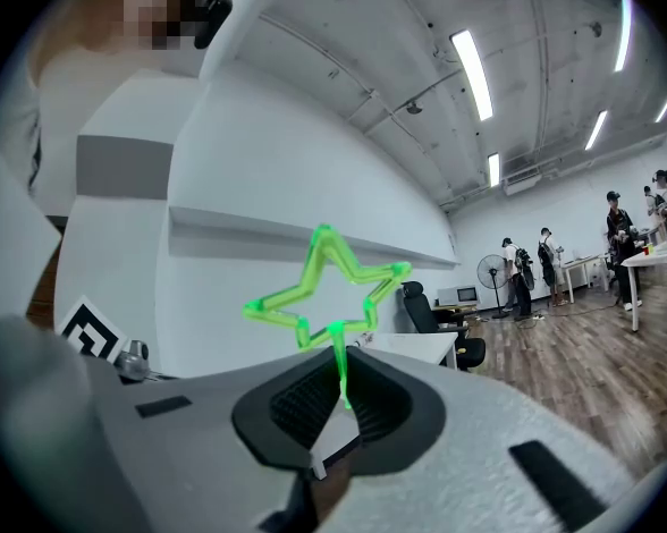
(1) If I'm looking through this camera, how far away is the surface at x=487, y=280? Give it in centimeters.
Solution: 317.0 cm
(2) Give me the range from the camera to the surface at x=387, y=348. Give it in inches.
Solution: 35.5 in
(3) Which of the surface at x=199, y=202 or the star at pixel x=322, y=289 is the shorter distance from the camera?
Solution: the surface at x=199, y=202
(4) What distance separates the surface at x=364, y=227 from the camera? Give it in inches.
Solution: 51.4 in
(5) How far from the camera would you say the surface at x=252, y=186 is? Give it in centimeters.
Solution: 77.7 cm
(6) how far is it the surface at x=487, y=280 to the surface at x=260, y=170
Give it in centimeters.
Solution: 472.8 cm
